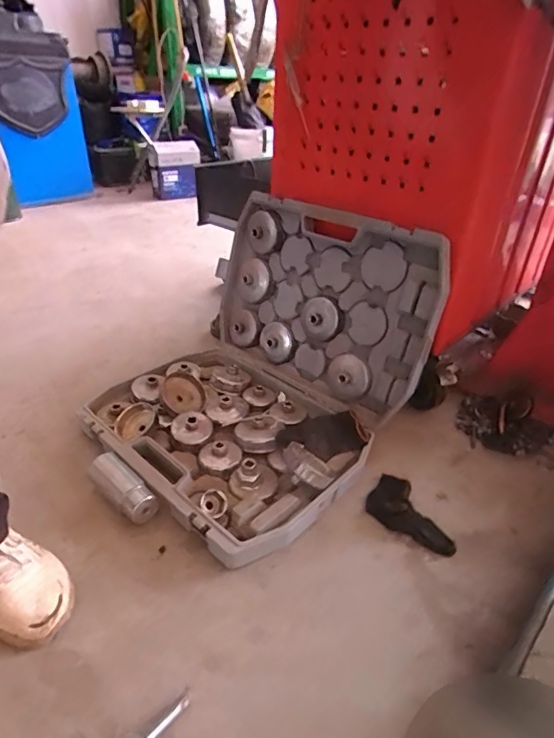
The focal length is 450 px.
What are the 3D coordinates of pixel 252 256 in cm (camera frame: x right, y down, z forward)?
(-5.3, -24.9, 100.3)

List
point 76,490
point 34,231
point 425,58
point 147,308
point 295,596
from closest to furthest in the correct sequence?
point 295,596 < point 425,58 < point 76,490 < point 147,308 < point 34,231

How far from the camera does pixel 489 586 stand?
2.127ft

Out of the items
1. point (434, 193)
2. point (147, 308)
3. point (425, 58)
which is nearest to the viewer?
point (425, 58)

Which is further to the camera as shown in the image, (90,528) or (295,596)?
(90,528)

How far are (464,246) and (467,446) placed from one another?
0.41 metres

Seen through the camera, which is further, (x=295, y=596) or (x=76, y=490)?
(x=76, y=490)

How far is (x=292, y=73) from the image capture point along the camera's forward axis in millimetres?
835

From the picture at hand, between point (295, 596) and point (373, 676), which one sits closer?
point (373, 676)

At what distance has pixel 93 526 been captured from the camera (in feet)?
2.33

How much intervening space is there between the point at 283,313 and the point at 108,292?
2.500 feet

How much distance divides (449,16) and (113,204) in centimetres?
214.8

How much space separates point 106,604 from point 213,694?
0.606 ft

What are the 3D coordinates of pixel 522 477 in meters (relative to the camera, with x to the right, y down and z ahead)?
(0.452, 0.201, 0.834)

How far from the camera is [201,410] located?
35.41 inches

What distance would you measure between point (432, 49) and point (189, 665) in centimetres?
91.4

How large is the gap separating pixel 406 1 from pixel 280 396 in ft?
2.29

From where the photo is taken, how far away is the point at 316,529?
698mm

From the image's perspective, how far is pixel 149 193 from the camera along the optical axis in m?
2.56

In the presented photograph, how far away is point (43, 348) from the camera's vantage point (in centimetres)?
117.4

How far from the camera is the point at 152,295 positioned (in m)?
1.43

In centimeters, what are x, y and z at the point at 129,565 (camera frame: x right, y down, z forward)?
(-21.2, 28.5, 65.3)

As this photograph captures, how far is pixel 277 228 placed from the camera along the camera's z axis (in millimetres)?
963
